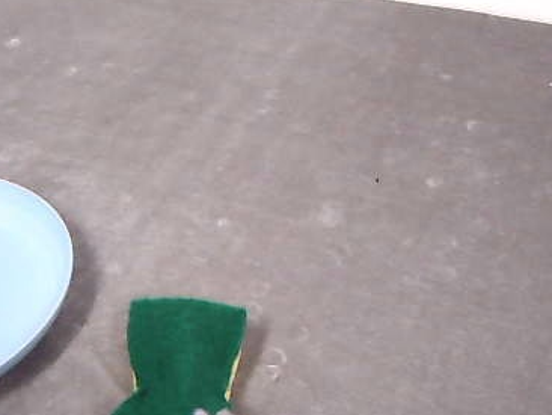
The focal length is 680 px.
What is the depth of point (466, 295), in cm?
42.5
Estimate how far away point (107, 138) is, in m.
0.542
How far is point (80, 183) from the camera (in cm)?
50.5
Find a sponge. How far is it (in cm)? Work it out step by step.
Location: (183, 338)
Opposite edges: (135, 384), (228, 404)
Size in pixels = sqrt((228 - 135)**2 + (404 - 384)**2) = 95 px
Real size ~ 5.0 cm
Depth = focal length * real size / size in pixels = 680 * 5.0 / 95 = 35.8 cm
